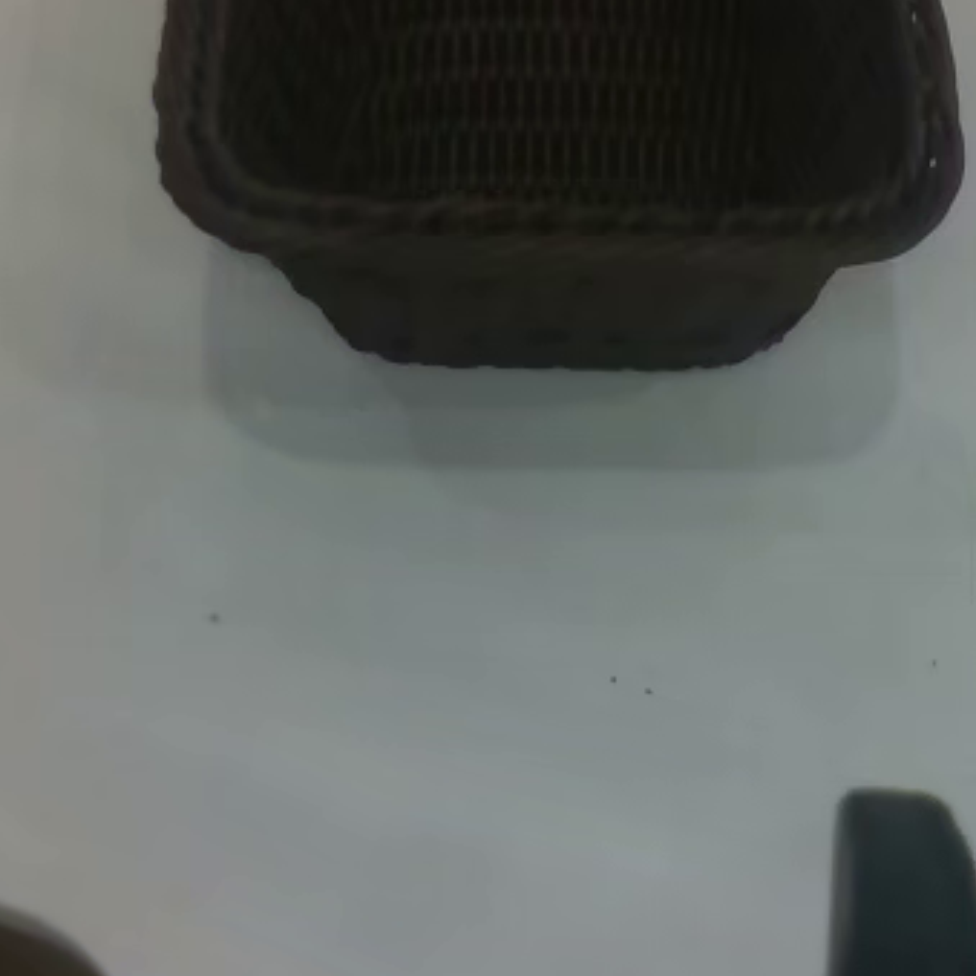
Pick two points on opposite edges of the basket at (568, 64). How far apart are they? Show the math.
Physical size ~ 19.5 cm
Edge pixels: (156, 73), (954, 73)
Size in the image = 954 - 156 = 798 px
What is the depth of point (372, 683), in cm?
45.6
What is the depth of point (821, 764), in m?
0.454
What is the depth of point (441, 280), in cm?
43.1
